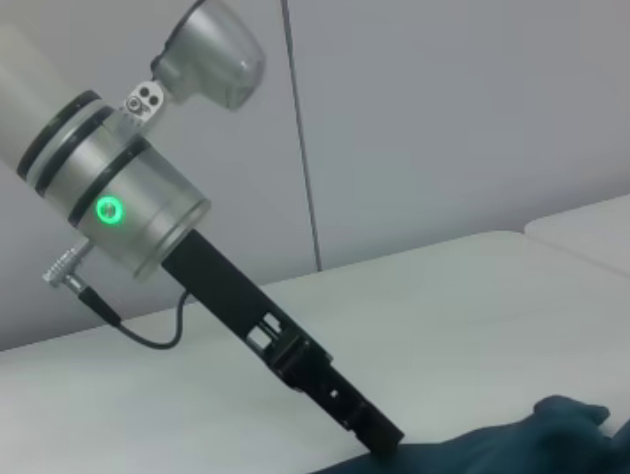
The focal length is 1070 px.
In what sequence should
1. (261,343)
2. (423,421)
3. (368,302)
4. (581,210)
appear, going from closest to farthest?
(261,343) < (423,421) < (368,302) < (581,210)

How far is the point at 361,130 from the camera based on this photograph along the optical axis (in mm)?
903

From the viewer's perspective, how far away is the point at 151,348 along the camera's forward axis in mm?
792

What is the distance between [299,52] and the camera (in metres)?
0.87

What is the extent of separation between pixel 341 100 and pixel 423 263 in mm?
149

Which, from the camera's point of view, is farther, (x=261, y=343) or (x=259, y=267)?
(x=259, y=267)

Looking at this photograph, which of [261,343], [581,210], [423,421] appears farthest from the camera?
[581,210]

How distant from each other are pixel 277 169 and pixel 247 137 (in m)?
0.04

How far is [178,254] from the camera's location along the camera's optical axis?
50.8 centimetres

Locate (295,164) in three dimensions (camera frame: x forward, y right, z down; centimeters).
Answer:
(89.1, -1.6, -6.0)

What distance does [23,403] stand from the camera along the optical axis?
28.50 inches

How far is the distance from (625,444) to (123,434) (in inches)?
11.76

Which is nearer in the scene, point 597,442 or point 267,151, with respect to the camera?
point 597,442

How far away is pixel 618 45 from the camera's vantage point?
967mm

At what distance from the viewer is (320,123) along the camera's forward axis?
889 mm

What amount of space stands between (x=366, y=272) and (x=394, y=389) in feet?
0.76

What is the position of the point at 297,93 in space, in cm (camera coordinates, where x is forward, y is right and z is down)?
(87.5, -1.5, -11.5)

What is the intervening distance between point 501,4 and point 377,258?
0.23 m

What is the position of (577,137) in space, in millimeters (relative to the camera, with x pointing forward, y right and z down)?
(975, 230, -86)

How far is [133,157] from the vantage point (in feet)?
1.65

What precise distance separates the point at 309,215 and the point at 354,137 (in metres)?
0.07

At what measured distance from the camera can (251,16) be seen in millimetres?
843

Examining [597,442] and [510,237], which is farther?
[510,237]
